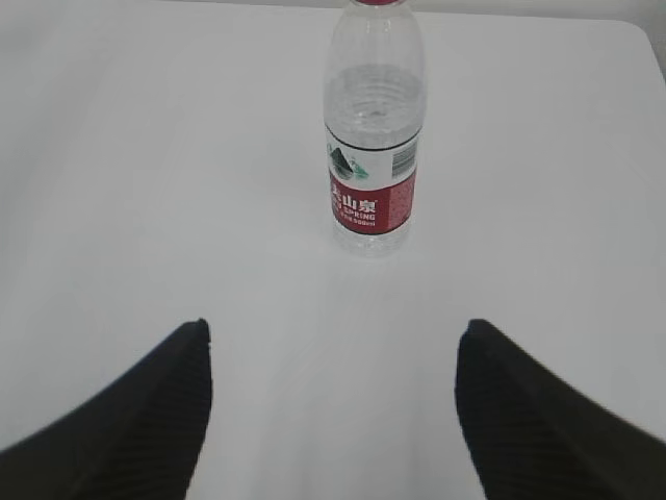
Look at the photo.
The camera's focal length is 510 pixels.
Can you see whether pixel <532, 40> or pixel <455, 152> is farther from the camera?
pixel <532, 40>
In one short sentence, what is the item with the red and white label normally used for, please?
It is normally used for holding drinking water.
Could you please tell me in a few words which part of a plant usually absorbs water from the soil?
The roots
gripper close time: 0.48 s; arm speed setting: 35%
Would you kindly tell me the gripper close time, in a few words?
0.48 s
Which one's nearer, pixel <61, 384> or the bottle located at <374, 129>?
the bottle located at <374, 129>
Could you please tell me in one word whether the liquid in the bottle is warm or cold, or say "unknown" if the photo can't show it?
Unknown
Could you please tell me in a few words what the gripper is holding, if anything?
Nothing, it is empty.
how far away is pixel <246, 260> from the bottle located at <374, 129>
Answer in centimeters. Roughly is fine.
17 centimeters
